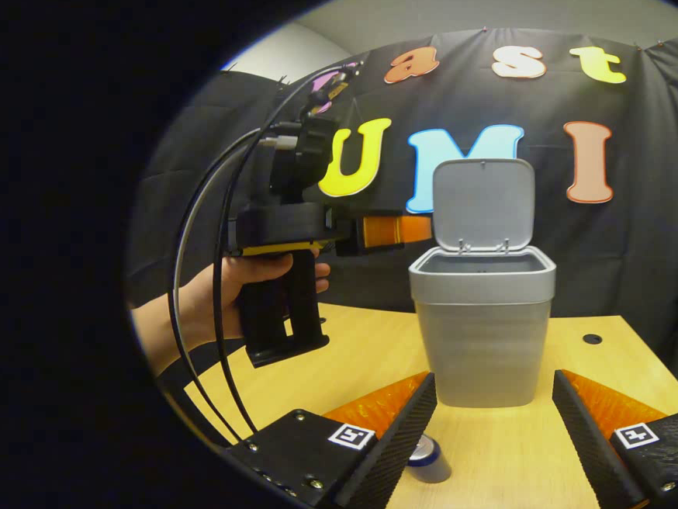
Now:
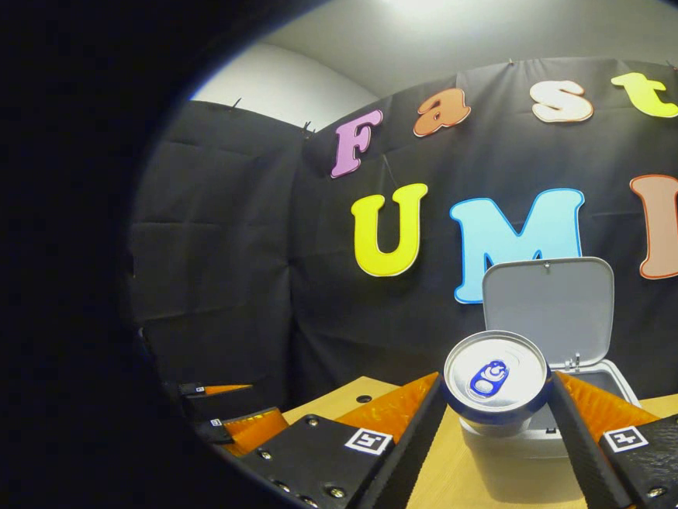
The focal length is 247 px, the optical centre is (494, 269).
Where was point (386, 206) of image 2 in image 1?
[351, 137]
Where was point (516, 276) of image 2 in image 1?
[457, 171]
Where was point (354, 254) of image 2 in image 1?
[317, 179]
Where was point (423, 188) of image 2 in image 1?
[387, 121]
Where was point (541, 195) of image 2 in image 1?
[487, 129]
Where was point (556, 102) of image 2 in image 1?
[514, 62]
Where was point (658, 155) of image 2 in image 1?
[595, 109]
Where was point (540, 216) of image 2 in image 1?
[484, 144]
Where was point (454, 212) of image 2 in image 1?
[411, 140]
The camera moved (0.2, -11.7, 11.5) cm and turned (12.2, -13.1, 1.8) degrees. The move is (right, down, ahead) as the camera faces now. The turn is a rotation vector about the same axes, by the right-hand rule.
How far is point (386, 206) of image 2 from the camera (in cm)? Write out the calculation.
In image 1: (351, 137)
Lens distortion: too large to triangulate
Estimated depth ≈ 70.3 cm
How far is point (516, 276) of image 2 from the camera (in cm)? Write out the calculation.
In image 1: (457, 171)
Lens distortion: too large to triangulate
Estimated depth ≈ 33.4 cm
